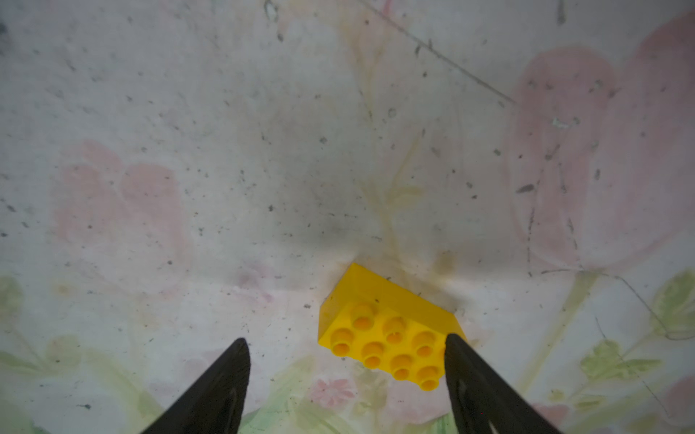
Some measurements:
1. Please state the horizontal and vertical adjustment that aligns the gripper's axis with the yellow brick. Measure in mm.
15 mm right / 1 mm up
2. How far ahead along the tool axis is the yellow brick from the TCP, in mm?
roughly 10 mm
